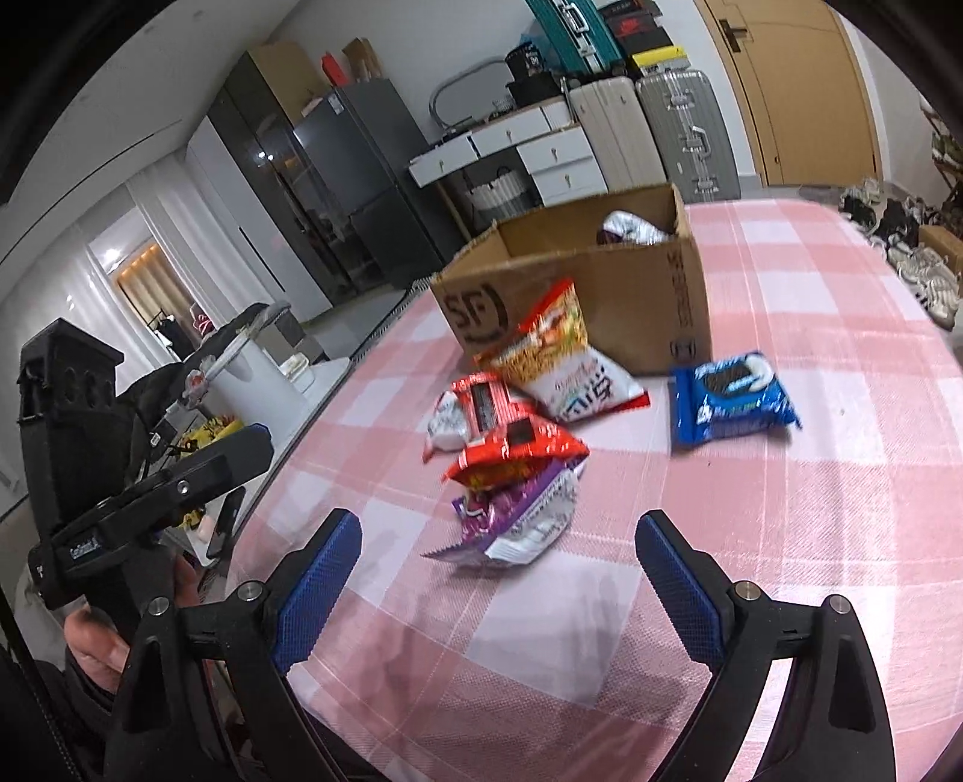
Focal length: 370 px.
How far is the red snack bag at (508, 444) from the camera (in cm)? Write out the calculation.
True size: about 3.4 cm
Opposite edges: (501, 425), (523, 480)
Size in pixels = sqrt((523 - 501)^2 + (480 - 425)^2) = 59 px
Depth = focal length * true size / size in pixels = 370 * 3.4 / 59 = 21.3 cm
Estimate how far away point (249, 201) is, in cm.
254.5
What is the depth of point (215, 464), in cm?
20.0
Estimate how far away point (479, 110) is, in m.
1.91
